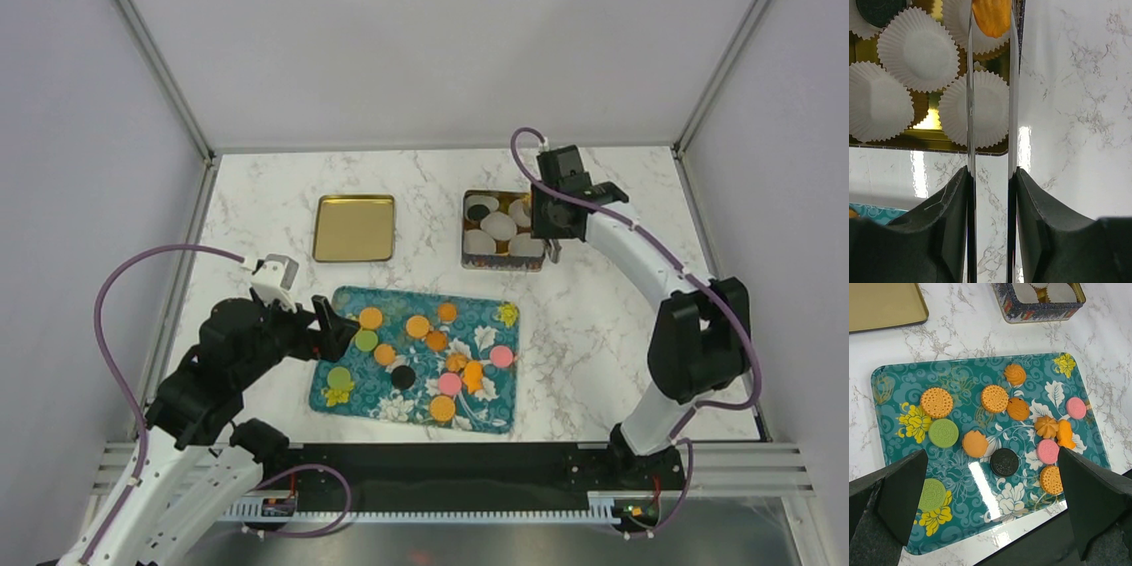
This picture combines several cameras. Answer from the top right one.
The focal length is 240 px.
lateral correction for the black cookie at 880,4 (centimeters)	left 10
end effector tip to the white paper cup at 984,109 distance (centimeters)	10
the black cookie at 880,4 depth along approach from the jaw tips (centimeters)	17
